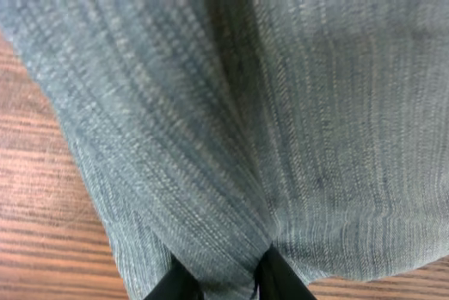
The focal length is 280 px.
Quick one: in the hand's frame, is the cloth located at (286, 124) up or down from the tool line, and how far in centimetres? A rough figure will do. Use signs: + is up. Answer: 4
Robot self-check: advance 5 cm in gripper direction; still short of the cloth? Answer: No
Exercise: find the lateral displacement from the fingertips to the cloth. In centimetres, please. A rough figure will do. Use signs: + is right. Answer: 2
